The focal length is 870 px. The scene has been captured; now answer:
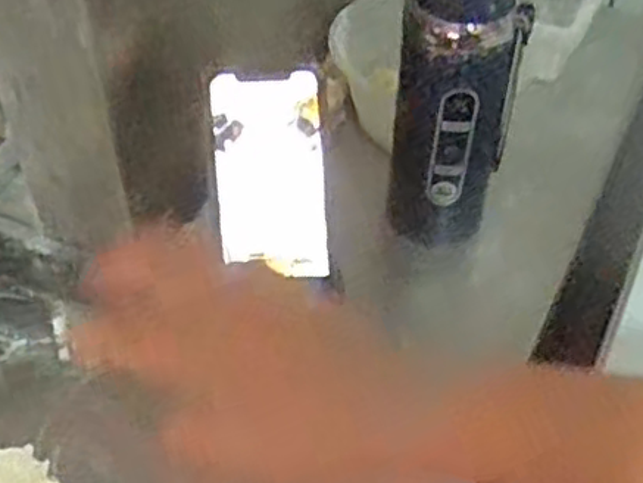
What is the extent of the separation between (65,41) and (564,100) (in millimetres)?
470

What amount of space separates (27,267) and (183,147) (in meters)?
0.14

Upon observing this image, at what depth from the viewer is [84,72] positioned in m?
0.51

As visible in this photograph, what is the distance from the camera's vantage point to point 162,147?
0.60 m

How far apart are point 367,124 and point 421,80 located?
187 mm

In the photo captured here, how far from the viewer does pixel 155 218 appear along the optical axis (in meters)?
0.61

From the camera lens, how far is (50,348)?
58.2cm

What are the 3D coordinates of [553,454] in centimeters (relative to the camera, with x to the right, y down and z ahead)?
(10.5, 9.6, 38.4)

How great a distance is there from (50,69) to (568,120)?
470mm

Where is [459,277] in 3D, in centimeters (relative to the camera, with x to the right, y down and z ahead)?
(10.2, 2.7, 63.7)

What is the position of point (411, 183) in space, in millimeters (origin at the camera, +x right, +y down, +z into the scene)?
(67, -43, 645)

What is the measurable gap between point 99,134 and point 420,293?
24.4cm

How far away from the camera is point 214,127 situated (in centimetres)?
55.2

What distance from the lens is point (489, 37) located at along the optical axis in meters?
0.54

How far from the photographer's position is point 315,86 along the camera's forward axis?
550mm

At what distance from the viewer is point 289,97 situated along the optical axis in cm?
55.1

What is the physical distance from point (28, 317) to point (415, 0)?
0.33 meters

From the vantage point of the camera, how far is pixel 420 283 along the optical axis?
2.107 ft
